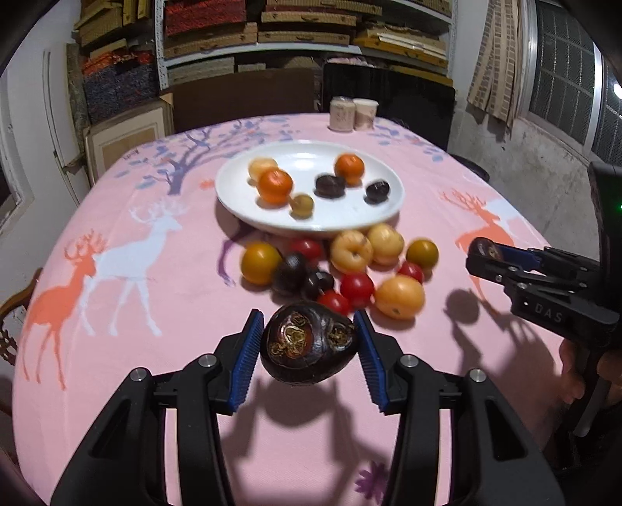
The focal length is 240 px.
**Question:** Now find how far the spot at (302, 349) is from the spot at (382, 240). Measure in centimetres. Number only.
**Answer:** 15.5

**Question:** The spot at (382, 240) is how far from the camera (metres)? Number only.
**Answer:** 0.224

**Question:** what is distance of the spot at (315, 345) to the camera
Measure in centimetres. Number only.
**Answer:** 10.1

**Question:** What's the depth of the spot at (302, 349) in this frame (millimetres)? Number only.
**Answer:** 101

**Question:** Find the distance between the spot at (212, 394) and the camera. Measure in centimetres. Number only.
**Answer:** 6.1

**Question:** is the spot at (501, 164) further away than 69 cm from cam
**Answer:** Yes.

